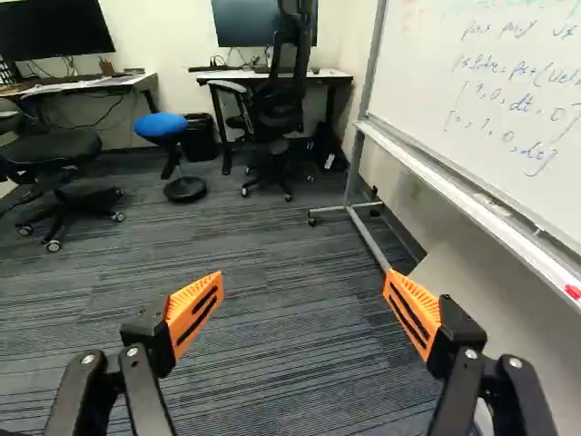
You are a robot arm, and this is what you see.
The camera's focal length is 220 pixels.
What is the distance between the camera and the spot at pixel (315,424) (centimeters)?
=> 71.9
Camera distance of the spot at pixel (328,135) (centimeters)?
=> 217.9
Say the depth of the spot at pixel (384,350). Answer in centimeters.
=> 89.7
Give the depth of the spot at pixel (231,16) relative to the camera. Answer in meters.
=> 1.560
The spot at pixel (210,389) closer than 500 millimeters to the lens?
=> no
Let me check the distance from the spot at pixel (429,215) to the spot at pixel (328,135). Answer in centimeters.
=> 142.3
